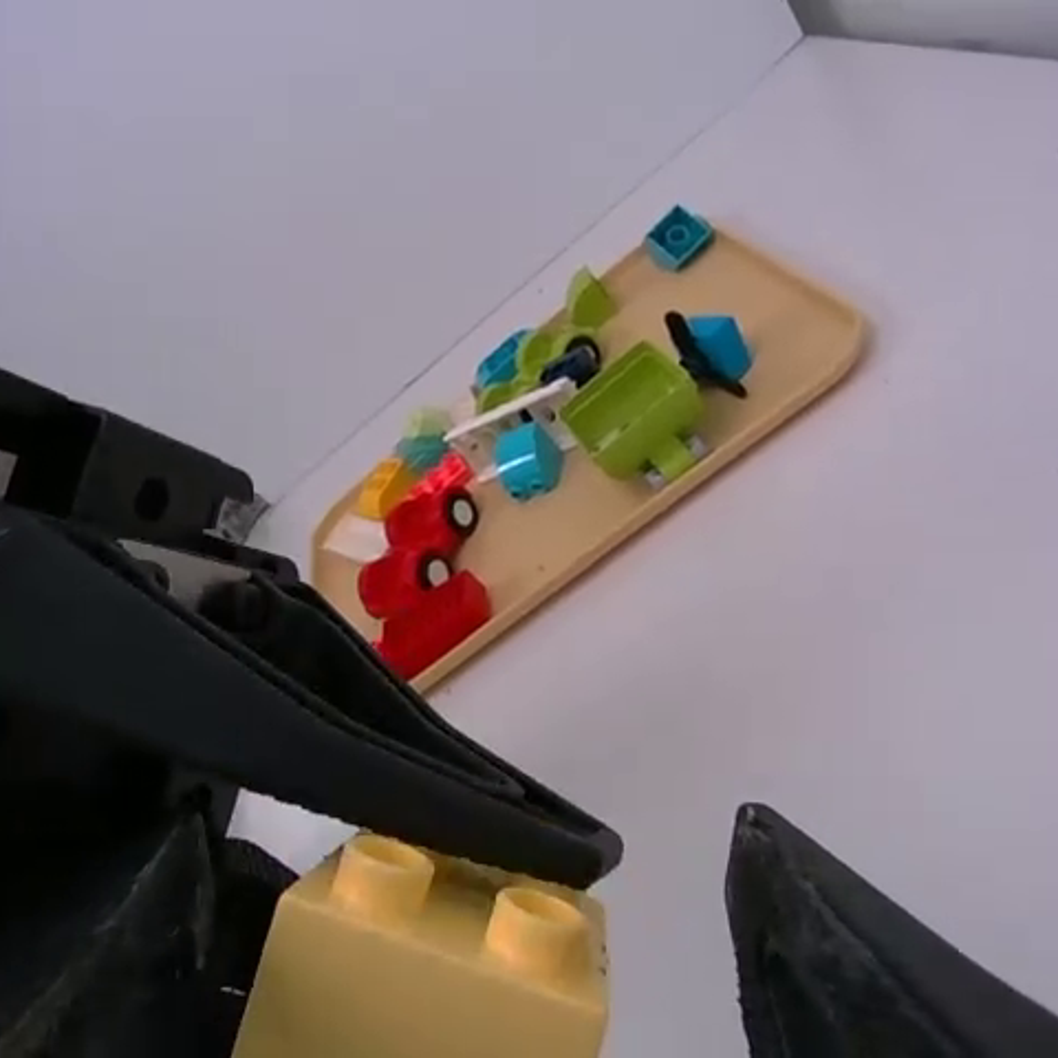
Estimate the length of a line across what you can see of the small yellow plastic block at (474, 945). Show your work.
Real size ~ 3.4 cm
Opposite edges: (265, 945), (605, 945)
Apparent size = 605 - 265 = 340 px
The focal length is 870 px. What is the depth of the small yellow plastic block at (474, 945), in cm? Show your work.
Depth = focal length * real size / apparent size = 870 * 3.4 / 340 = 8.7 cm
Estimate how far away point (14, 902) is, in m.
0.099
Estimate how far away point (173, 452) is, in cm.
14.6
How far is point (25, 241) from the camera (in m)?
0.670
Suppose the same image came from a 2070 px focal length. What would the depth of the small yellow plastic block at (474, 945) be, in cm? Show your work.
Depth = focal length * real size / apparent size = 2070 * 3.4 / 340 = 20.7 cm
